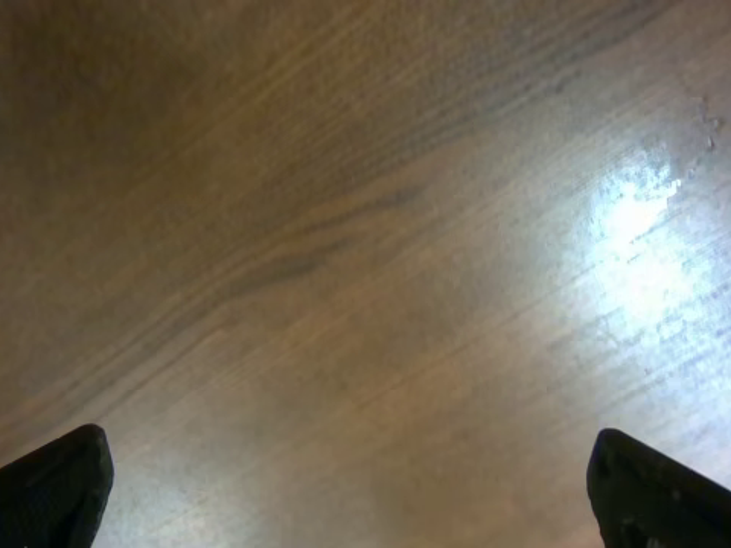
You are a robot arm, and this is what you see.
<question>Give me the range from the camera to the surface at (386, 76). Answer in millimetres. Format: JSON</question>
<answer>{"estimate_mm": 185}</answer>
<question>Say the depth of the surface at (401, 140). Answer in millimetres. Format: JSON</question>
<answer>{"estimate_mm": 195}</answer>
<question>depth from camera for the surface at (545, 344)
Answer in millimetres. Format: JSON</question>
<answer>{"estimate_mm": 235}</answer>
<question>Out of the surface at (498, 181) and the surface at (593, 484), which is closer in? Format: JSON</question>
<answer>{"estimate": "surface at (593, 484)"}</answer>
